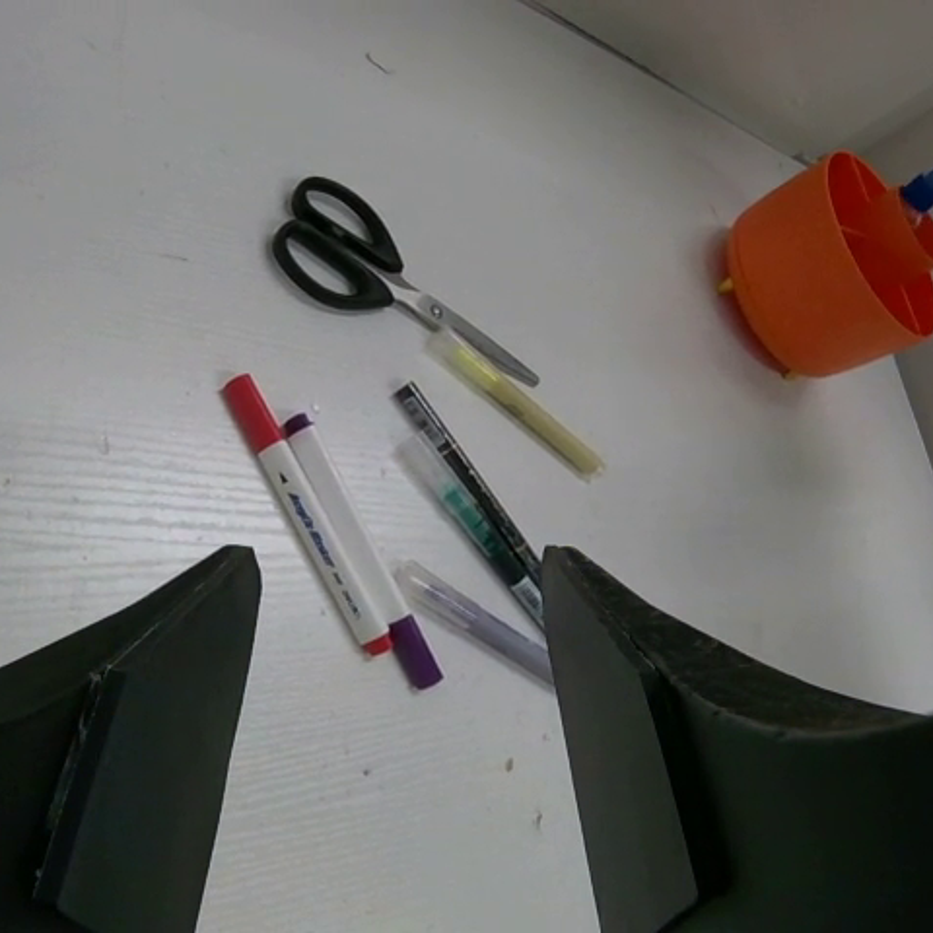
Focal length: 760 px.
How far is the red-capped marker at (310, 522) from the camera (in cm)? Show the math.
Physical size ≈ 12.0 cm
Opposite edges: (234, 380), (380, 652)
Apparent size = √((380 − 234)² + (652 − 380)²) = 309 px
Depth = focal length × physical size / apparent size = 760 × 12.0 / 309 = 29.5 cm
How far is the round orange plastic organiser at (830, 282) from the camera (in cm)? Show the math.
Physical size ≈ 13.9 cm
Opposite edges: (778, 188), (896, 350)
Apparent size = √((896 − 778)² + (350 − 188)²) = 200 px
Depth = focal length × physical size / apparent size = 760 × 13.9 / 200 = 52.8 cm
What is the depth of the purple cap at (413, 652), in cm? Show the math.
Physical size ≈ 3.0 cm
Opposite edges: (397, 620), (431, 688)
Apparent size = √((431 − 397)² + (688 − 620)²) = 76 px
Depth = focal length × physical size / apparent size = 760 × 3.0 / 76 = 30.0 cm
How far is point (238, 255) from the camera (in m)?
0.322
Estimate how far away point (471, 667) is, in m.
0.326
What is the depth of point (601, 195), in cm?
51.1
